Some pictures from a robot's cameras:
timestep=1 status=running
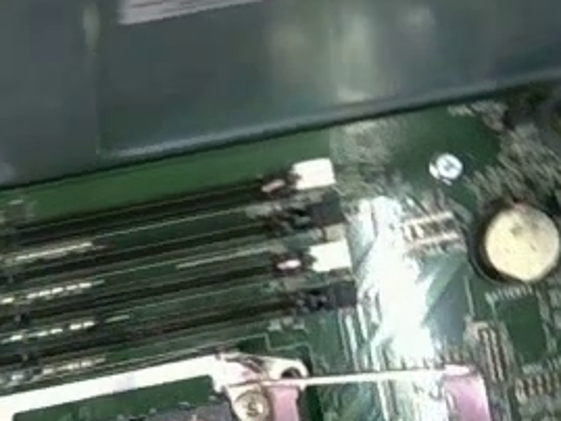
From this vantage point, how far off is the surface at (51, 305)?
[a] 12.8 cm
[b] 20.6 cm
b
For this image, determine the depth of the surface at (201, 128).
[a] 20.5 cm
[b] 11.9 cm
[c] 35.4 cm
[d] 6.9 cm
a
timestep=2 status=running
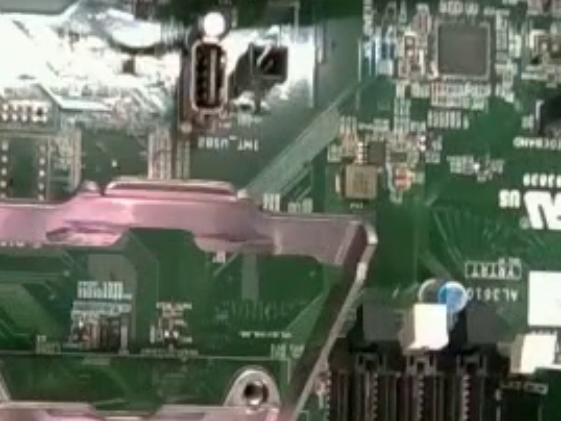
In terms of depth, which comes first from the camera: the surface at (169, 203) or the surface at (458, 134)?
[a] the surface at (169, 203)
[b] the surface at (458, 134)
a
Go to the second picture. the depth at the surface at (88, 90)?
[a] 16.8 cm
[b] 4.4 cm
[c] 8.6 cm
a
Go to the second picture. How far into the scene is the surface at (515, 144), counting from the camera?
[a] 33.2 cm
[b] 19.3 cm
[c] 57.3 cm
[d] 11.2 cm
b
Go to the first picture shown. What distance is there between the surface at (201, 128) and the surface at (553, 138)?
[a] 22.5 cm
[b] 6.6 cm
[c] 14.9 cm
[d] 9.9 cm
d
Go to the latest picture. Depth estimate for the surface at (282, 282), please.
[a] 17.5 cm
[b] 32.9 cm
a
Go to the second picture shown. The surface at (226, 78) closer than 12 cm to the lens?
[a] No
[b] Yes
a
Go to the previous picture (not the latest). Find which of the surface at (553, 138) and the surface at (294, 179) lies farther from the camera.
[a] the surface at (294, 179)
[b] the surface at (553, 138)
b
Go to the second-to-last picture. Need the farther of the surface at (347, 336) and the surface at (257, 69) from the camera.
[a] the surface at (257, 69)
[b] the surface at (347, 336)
b
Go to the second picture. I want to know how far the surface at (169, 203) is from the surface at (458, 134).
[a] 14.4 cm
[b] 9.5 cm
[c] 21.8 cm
b
